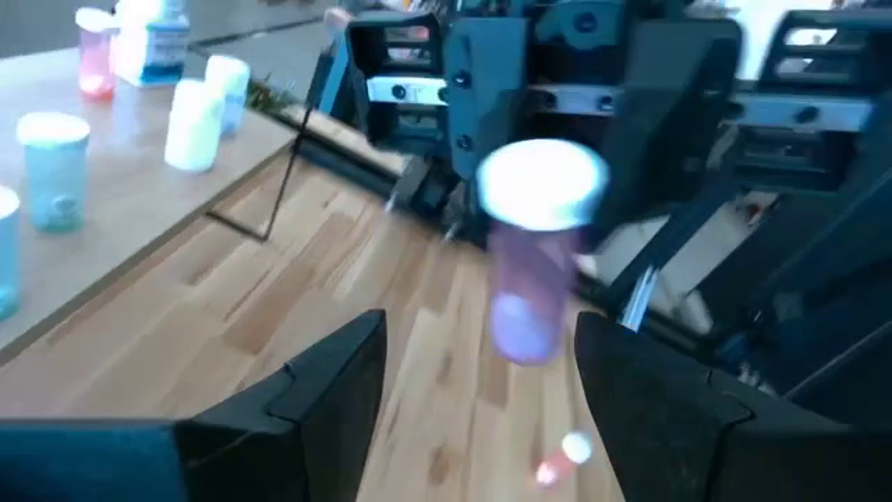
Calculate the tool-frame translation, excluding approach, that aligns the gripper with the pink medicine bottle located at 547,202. Right by 17 mm and up by 26 mm.
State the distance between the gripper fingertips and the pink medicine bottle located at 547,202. 42 mm.
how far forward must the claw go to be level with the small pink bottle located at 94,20 277 mm.
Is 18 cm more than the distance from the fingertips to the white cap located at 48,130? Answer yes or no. No.
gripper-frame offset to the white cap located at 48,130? Left by 213 mm, up by 38 mm and forward by 135 mm.
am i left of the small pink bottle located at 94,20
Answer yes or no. No.
